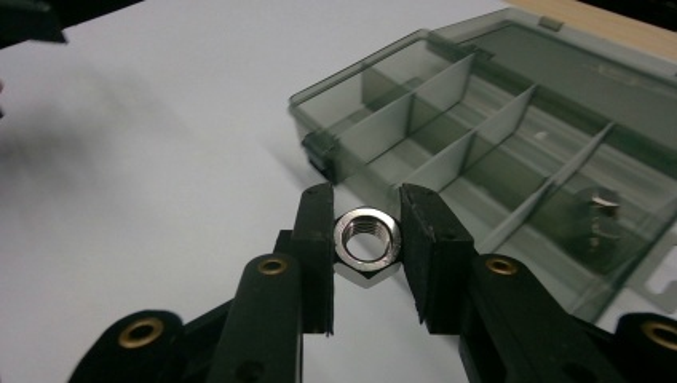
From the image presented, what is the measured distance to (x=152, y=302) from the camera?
0.190m

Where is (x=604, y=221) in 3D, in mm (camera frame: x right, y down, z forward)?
(127, 14, 165)

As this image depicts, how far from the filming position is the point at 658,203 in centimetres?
20.4

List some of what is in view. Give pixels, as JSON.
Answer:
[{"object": "box", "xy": [511, 150]}, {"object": "shiny steel hex nut", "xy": [368, 241]}]

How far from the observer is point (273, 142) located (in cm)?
26.0

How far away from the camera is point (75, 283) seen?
200mm

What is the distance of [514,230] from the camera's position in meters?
0.202

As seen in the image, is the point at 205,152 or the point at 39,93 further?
the point at 39,93

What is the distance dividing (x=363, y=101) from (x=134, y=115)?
191 mm

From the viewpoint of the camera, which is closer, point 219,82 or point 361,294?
point 361,294

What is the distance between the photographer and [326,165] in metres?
0.211

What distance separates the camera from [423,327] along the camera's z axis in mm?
174

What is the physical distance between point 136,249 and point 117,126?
12.7 centimetres

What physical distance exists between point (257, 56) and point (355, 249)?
0.738ft

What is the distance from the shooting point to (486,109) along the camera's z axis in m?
0.266

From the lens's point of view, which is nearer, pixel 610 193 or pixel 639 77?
pixel 610 193

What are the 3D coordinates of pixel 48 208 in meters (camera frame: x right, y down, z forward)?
(-0.197, 0.012, 0.234)

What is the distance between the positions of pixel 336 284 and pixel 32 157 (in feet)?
0.847
